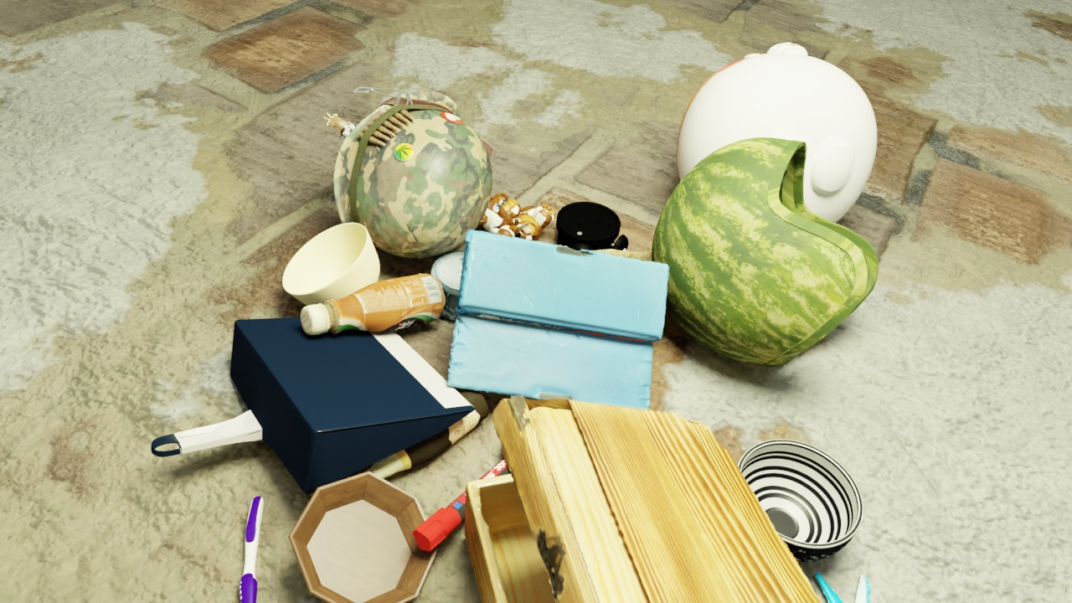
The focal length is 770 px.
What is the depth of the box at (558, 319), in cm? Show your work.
Edge pixels: (455, 307), (660, 337)
Physical span ≈ 22.5 cm
Span in the image = √((660 - 455)² + (337 - 307)²) = 207 px
Distance from the camera = focal length × physical span / span in the image = 770 × 22.5 / 207 = 83.7 cm
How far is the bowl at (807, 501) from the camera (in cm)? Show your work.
Edge pixels: (767, 441), (836, 552)
Physical span ≈ 12.8 cm
Span in the image = √((836 - 767)² + (552 - 441)²) = 131 px
Distance from the camera = focal length × physical span / span in the image = 770 × 12.8 / 131 = 75.2 cm
